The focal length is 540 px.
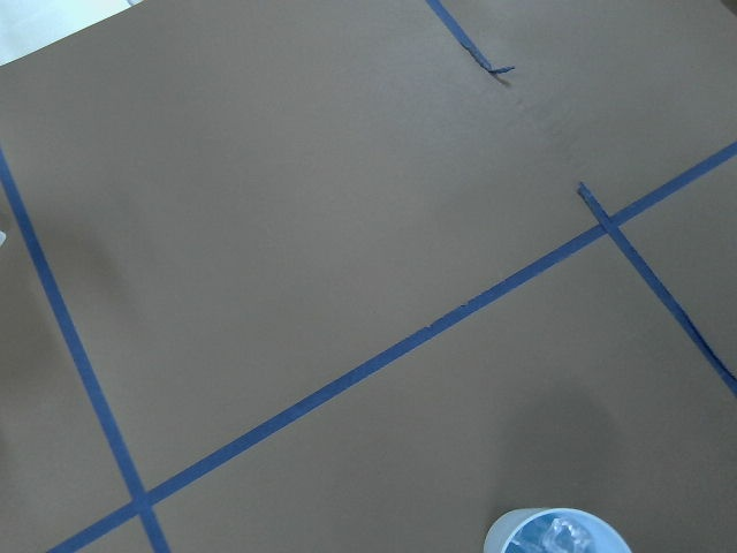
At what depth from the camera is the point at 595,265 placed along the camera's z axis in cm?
41.3

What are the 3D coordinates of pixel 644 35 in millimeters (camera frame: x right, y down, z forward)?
(246, -218, 476)

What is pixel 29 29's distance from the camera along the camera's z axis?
504mm

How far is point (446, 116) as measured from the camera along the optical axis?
1.489 feet

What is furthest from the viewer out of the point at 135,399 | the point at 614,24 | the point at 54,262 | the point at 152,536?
the point at 614,24

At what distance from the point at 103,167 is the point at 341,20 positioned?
0.245m

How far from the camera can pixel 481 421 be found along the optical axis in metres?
0.380

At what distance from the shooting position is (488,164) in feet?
1.444

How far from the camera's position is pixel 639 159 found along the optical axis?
0.440m

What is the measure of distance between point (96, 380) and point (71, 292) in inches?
2.89

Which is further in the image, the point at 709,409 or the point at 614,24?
the point at 614,24

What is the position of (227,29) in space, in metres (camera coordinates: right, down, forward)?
(-0.128, -0.226, 0.483)

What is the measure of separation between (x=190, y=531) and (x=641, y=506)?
1.005ft

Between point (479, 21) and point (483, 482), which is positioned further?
point (479, 21)

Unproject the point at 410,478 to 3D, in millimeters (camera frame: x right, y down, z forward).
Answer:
(29, 137, 370)

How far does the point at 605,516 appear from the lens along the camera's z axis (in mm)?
361

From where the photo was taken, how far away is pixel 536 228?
423mm

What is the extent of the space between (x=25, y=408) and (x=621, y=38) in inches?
22.51

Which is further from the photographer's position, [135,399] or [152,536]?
[135,399]

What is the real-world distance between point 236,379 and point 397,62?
0.301 m

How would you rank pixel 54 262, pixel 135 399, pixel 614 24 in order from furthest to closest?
pixel 614 24
pixel 54 262
pixel 135 399

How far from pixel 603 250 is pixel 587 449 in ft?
0.495

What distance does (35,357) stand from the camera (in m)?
0.397
